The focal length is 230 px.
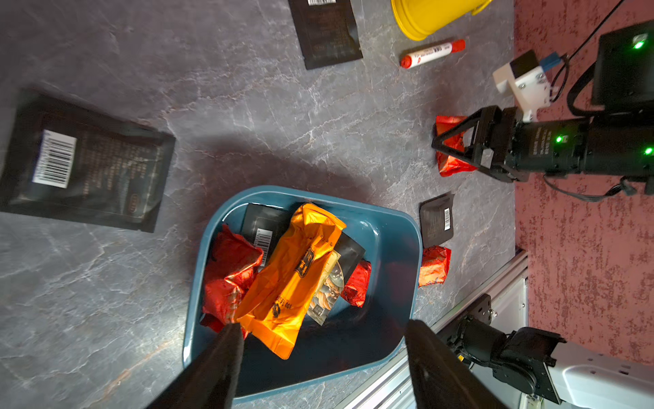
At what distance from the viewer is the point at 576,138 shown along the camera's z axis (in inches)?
9.58

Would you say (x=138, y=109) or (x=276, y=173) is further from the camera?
(x=276, y=173)

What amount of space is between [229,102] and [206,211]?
100 millimetres

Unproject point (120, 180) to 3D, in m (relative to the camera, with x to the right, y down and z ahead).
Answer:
(-0.164, -0.017, 0.184)

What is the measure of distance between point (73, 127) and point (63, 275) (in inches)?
4.08

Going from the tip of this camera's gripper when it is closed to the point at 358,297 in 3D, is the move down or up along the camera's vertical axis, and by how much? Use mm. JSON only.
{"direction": "down", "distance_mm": 53}

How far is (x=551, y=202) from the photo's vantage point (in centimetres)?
54.2

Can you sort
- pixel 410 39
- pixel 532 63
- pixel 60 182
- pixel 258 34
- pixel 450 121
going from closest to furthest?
pixel 60 182 < pixel 258 34 < pixel 532 63 < pixel 410 39 < pixel 450 121

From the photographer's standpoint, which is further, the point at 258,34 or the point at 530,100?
the point at 530,100

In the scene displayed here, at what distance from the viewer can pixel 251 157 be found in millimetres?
236

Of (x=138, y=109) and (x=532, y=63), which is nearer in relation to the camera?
(x=138, y=109)

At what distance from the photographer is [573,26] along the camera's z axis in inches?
17.79

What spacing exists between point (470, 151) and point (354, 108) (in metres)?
0.164

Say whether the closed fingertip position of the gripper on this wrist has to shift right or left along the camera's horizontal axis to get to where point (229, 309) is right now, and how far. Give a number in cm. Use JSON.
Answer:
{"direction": "left", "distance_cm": 7.7}

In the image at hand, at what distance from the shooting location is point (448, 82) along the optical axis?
0.387 m

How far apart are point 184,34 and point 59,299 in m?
0.221

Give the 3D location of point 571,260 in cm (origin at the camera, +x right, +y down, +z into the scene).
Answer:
(58.0, 12.5, 53.7)

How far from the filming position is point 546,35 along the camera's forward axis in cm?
48.5

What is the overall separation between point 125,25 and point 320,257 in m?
0.241

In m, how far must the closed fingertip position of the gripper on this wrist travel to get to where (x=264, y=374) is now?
0.155

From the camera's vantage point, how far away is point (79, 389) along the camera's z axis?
18.3 cm

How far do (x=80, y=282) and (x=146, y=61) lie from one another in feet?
0.566

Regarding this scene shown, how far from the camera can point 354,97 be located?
11.54 inches

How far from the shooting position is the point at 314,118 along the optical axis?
0.268 m

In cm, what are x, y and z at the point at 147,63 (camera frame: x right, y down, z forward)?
(-14.5, -10.7, 18.8)

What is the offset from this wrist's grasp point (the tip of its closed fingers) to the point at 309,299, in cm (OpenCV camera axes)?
(-1.3, 2.8, 10.5)

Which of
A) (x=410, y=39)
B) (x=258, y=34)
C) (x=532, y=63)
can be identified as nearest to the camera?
(x=258, y=34)
